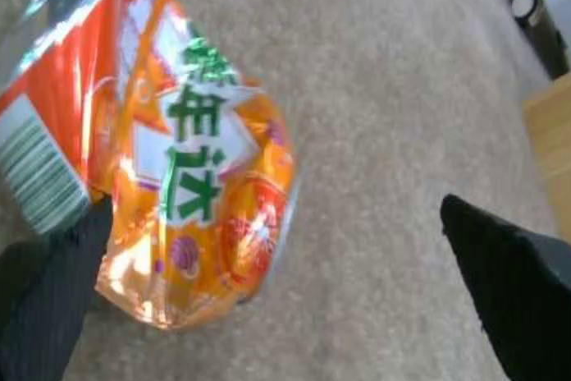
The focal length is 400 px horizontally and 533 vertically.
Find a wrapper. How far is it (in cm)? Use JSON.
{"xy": [113, 99], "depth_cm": 12.2}
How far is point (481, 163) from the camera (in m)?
0.443
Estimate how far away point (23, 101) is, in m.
0.102
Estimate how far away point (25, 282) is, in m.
0.079
